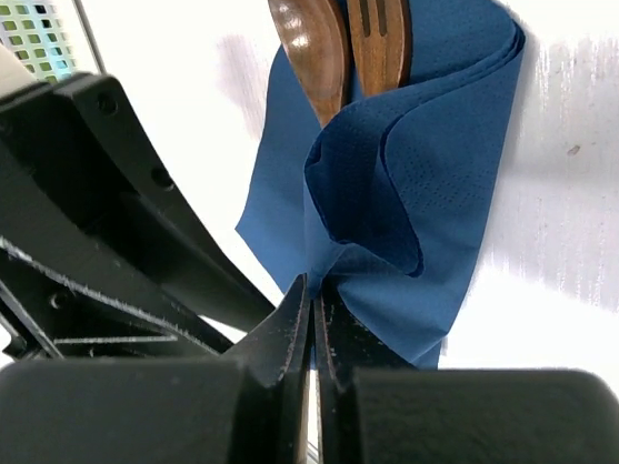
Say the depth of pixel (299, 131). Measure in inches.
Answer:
Somewhere near 8.1 in.
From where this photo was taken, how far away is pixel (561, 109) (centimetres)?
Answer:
I'd estimate 11.4 cm.
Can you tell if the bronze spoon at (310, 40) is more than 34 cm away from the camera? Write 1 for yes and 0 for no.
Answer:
0
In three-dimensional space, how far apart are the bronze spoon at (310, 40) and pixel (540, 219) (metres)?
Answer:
The distance is about 0.105 m.
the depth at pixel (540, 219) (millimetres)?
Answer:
Roughly 143 mm.
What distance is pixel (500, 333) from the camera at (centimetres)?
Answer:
Roughly 17.7 cm.
